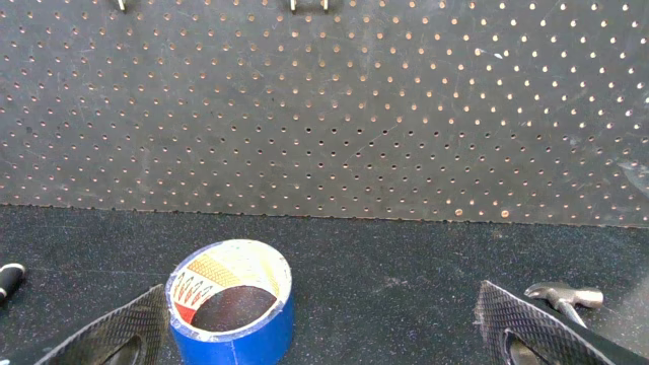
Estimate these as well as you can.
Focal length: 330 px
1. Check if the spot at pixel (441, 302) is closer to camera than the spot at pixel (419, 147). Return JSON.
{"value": true}
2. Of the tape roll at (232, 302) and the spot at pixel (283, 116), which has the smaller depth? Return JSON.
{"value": "tape roll at (232, 302)"}
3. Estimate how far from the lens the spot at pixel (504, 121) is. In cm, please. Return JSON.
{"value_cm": 31.9}
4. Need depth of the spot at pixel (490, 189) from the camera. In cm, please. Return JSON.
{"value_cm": 35.3}
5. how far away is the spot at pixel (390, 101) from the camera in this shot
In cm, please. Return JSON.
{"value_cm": 31.8}
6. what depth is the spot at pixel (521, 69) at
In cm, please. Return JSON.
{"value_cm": 29.7}
